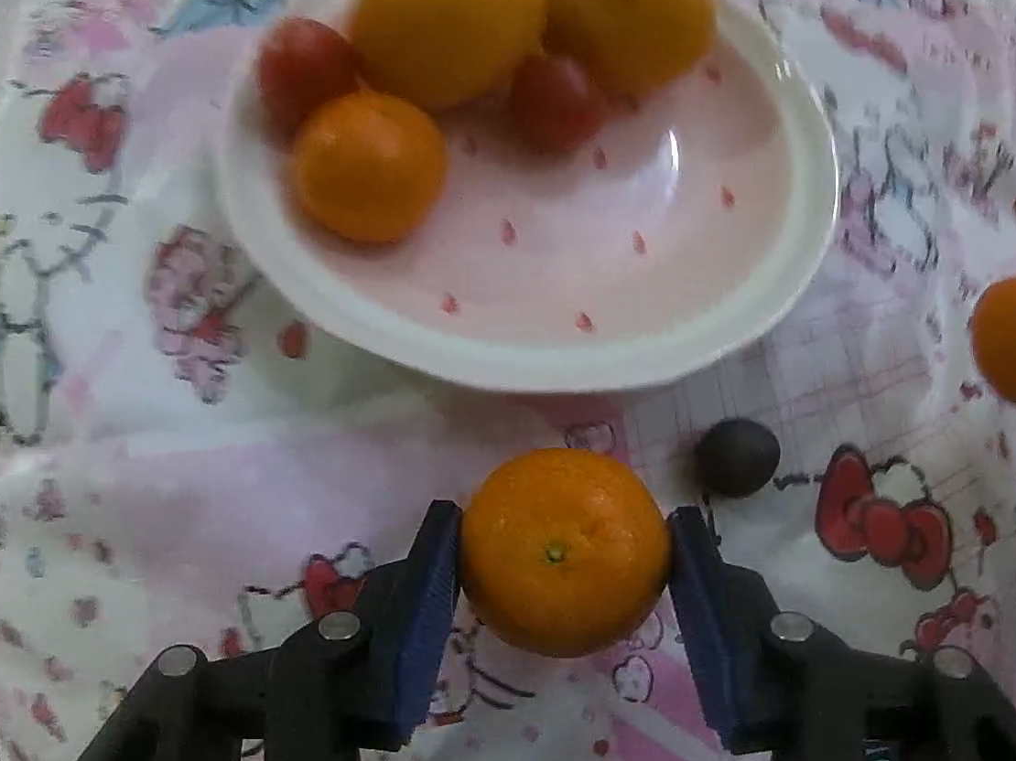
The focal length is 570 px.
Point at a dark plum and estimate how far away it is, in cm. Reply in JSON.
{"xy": [737, 457], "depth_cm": 14.8}
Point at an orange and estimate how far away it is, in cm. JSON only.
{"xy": [564, 549], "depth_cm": 10.2}
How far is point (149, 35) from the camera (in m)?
0.142
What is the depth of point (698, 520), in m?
0.108
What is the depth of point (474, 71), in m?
0.144
